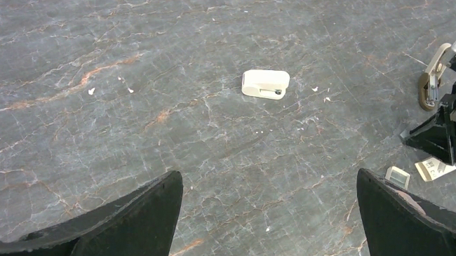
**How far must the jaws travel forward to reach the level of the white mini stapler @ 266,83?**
It's 24.8 cm.

